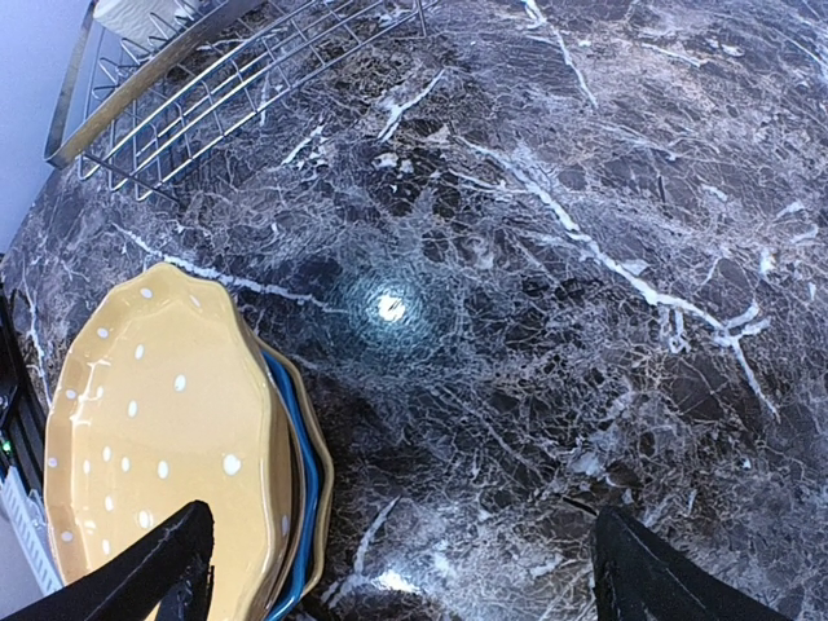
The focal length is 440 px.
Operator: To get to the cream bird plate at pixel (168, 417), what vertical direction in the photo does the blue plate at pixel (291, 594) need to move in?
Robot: up
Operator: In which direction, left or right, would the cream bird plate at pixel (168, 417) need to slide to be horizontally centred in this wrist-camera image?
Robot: right
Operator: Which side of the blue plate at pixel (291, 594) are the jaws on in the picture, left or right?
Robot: right
